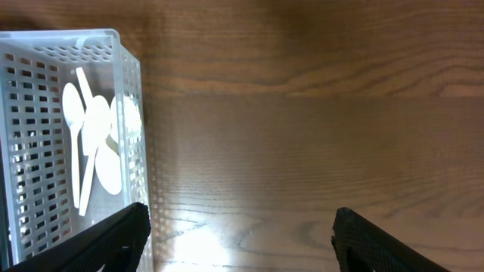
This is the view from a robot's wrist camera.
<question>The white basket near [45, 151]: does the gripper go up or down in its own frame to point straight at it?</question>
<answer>down</answer>
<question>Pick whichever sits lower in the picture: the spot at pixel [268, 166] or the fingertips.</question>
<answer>the fingertips</answer>
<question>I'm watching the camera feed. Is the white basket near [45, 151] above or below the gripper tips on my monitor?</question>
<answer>above</answer>
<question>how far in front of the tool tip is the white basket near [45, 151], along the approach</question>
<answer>0.188 m</answer>
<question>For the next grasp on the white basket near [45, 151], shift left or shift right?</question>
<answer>left</answer>
